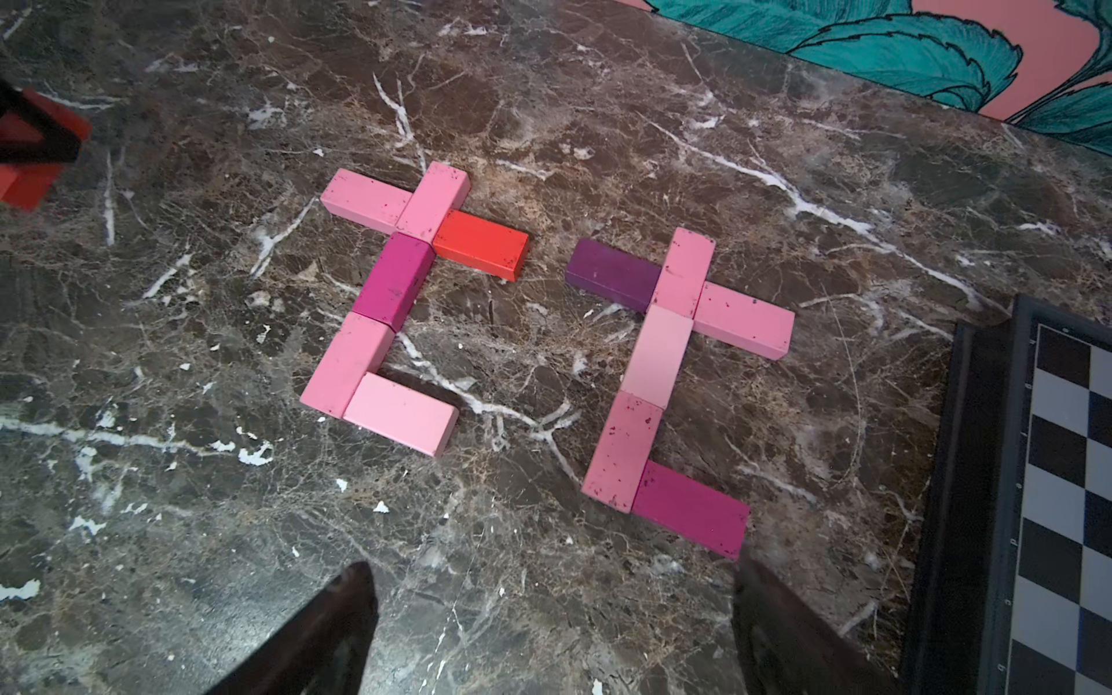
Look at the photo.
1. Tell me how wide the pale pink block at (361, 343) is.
Best guess: 1.1 inches.
